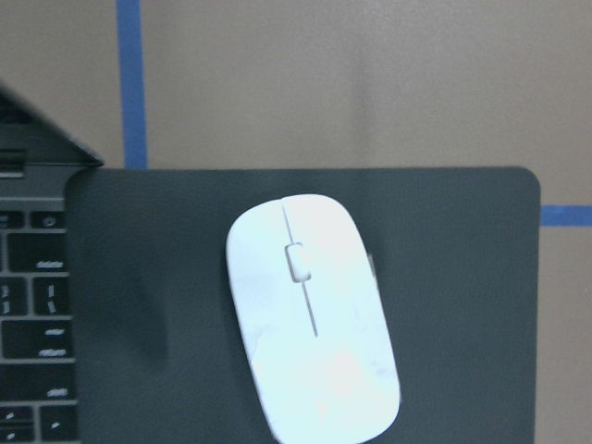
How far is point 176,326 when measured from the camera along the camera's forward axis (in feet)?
0.613

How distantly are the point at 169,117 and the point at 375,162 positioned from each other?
90mm

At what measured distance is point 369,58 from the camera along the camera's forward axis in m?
0.183

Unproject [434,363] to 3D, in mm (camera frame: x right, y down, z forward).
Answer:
(63, 64, 196)

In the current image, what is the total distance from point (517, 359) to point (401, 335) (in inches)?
2.22

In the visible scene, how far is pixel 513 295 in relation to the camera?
19.5cm

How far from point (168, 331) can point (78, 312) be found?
0.039 meters

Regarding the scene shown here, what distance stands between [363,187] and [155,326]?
0.109m

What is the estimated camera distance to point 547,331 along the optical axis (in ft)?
0.647

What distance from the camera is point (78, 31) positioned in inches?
6.90

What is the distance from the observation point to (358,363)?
18.2 cm

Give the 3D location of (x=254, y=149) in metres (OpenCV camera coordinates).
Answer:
(-0.018, -0.032, 0.185)

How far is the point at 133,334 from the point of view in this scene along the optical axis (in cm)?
18.6

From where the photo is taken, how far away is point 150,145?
182 mm

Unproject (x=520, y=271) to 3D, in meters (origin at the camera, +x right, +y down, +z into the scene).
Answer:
(0.102, 0.022, 0.195)

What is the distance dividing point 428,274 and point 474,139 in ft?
0.206

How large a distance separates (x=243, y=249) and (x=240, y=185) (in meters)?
0.028

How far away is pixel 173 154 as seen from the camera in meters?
0.183
